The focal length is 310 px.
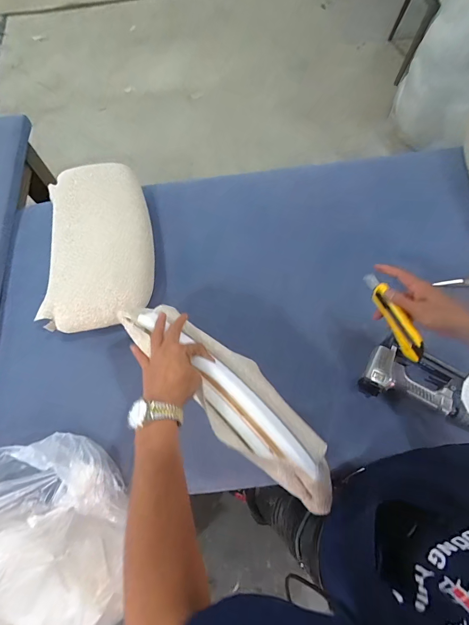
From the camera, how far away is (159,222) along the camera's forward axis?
2.633 feet

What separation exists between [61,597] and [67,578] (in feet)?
0.318

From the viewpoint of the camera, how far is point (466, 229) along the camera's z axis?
29.19 inches

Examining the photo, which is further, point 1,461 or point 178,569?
point 1,461

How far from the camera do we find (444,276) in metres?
0.767

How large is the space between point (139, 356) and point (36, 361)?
1.185 ft

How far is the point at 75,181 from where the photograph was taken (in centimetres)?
79.2

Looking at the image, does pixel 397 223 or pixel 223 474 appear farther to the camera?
pixel 397 223

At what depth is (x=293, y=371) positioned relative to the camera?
0.669 metres

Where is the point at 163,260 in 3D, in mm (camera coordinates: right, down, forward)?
(-172, -127, 760)

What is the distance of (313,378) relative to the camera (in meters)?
0.664

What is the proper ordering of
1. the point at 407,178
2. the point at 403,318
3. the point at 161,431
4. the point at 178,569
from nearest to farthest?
1. the point at 178,569
2. the point at 161,431
3. the point at 403,318
4. the point at 407,178

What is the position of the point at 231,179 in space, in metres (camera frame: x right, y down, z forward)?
(-0.009, -0.359, 0.848)

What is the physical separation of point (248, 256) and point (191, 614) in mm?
689

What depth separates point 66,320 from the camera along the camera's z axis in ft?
2.140

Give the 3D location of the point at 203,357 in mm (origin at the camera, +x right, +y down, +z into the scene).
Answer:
(-47, 70, 486)

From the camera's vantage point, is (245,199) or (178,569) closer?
(178,569)

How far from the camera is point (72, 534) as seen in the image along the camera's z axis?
690 millimetres

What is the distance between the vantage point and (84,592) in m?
0.836

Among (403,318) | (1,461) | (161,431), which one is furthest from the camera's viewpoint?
(1,461)

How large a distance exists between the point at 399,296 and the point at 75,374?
66.5 cm

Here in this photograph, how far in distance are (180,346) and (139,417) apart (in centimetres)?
11.1

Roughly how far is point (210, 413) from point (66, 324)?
386mm
